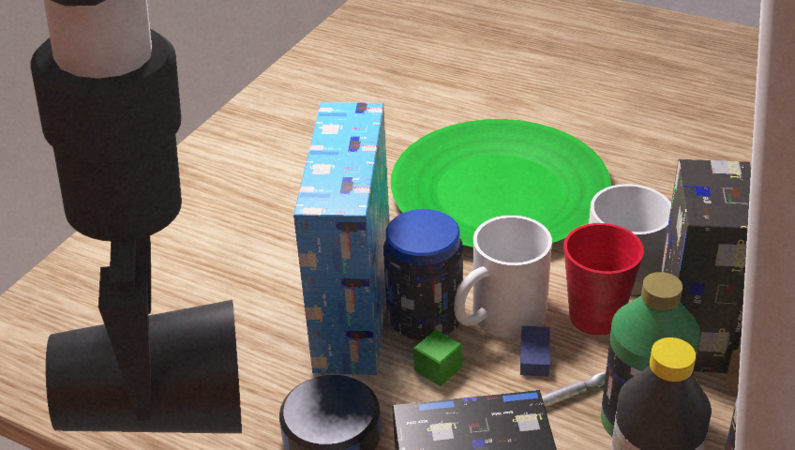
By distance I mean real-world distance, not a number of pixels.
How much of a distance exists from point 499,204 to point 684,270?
0.997 feet

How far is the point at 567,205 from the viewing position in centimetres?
116.1

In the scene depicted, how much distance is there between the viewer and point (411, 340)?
1019 mm

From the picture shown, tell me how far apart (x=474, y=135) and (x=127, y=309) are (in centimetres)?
78.4

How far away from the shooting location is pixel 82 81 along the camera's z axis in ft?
1.604

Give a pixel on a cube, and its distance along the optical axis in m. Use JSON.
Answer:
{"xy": [438, 357], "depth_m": 0.957}

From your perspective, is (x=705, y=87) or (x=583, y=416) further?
(x=705, y=87)

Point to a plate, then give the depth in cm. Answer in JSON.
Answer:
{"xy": [501, 175], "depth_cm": 121.3}

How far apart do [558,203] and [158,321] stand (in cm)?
62.5

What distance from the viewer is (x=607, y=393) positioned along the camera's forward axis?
90.5 cm

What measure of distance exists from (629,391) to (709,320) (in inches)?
7.40

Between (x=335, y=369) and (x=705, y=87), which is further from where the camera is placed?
(x=705, y=87)

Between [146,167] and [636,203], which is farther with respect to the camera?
[636,203]

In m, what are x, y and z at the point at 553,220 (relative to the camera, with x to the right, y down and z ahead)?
(0.165, -0.004, 1.141)

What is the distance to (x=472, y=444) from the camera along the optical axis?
82.0cm

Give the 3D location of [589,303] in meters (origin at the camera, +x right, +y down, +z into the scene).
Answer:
(0.175, 0.072, 0.987)

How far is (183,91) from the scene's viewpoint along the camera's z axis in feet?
9.740

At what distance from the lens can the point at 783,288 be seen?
0.571m

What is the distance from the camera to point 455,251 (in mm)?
968
